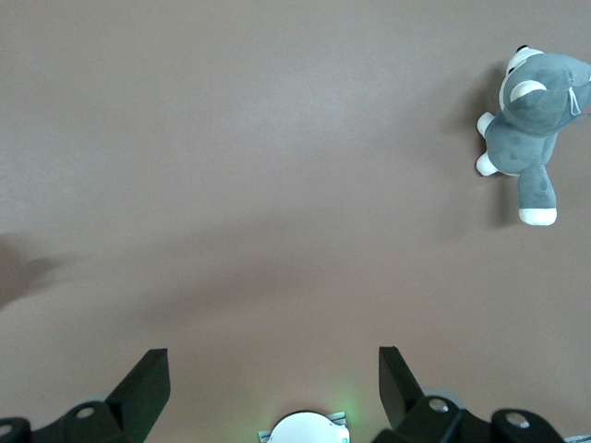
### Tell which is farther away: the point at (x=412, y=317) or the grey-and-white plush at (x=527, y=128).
the point at (x=412, y=317)

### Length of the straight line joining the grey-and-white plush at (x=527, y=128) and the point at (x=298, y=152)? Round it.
36cm

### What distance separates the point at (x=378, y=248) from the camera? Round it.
67cm

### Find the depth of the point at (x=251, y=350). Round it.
69cm

